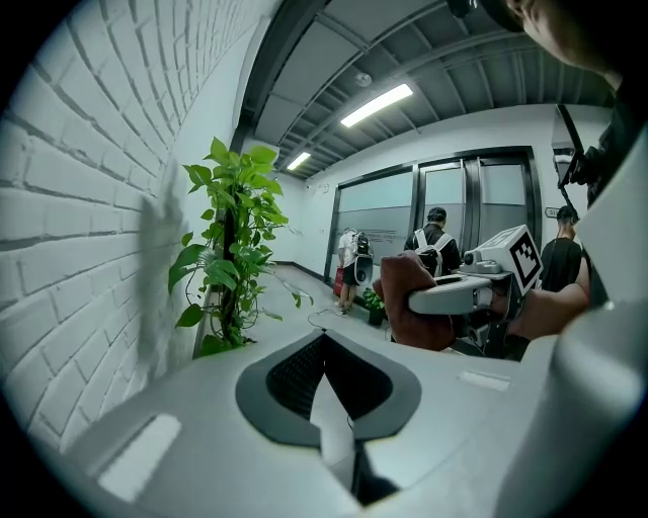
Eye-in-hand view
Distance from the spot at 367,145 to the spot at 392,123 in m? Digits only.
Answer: 0.86
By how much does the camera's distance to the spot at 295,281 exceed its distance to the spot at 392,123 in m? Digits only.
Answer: 1.64
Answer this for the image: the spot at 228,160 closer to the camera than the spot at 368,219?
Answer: yep
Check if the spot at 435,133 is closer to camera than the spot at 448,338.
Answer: nope
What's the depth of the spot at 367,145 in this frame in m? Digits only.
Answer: 2.89
